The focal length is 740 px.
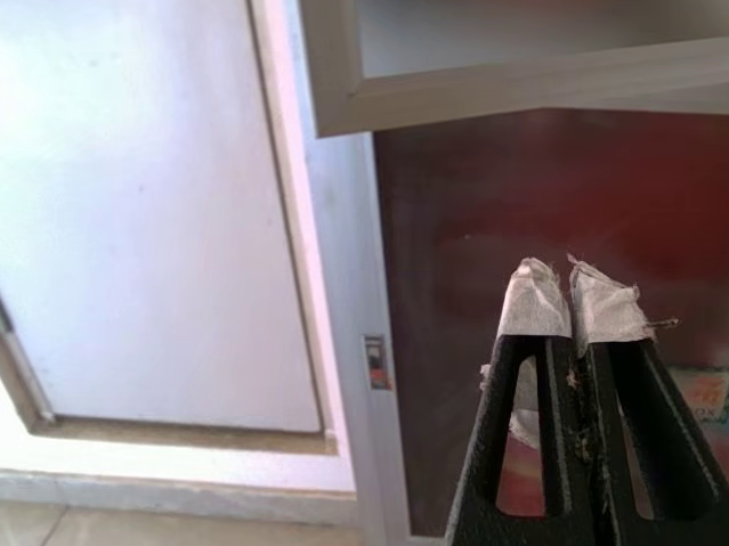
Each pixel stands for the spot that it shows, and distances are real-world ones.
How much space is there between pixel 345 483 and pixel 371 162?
0.756m

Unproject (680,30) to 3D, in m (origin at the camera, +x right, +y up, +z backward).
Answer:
(0.220, 0.172, -0.495)

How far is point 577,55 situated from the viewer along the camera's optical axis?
491mm

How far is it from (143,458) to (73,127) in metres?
0.627

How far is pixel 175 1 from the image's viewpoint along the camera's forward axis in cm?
96.7

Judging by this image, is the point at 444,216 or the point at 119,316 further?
the point at 119,316

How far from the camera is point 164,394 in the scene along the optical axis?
1359mm

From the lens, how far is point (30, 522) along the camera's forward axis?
59.21 inches

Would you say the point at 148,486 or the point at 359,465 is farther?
the point at 148,486

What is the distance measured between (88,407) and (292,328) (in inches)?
18.08

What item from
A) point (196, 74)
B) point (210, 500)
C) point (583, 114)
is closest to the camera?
point (583, 114)

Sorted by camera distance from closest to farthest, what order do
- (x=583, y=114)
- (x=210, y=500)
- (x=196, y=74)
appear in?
(x=583, y=114) → (x=196, y=74) → (x=210, y=500)

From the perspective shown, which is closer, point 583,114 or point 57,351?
point 583,114

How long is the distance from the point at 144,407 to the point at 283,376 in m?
0.286

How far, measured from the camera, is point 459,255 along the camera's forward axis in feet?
2.650

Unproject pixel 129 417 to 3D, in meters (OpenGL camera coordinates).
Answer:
(-0.418, -0.265, -1.410)

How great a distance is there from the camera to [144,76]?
1030 millimetres

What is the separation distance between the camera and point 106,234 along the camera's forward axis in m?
1.186

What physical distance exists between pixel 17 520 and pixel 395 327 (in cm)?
101.7

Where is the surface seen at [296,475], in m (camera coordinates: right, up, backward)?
(-0.122, -0.369, -1.355)

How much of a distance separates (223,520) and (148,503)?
14.4cm

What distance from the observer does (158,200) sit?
1131 millimetres

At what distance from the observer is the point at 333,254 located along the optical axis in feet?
2.777
